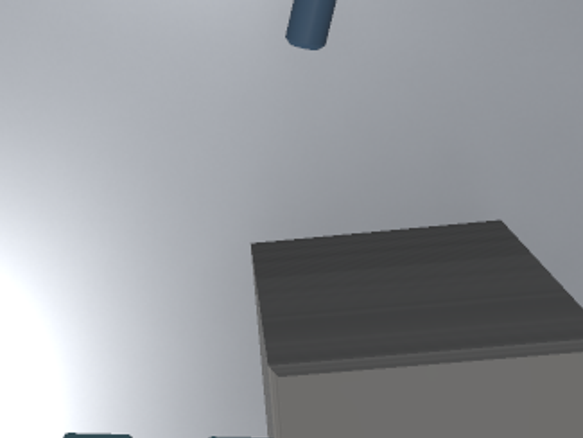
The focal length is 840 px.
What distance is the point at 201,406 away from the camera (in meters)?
0.18

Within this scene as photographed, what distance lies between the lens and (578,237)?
170 mm

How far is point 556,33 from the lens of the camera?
15.5cm

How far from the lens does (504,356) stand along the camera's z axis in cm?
12.2

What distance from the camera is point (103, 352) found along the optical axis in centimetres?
16.9

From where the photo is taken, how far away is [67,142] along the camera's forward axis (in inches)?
6.00

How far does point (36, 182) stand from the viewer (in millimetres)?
155

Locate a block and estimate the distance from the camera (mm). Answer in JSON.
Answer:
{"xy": [433, 417], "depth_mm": 125}

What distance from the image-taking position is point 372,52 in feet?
0.50
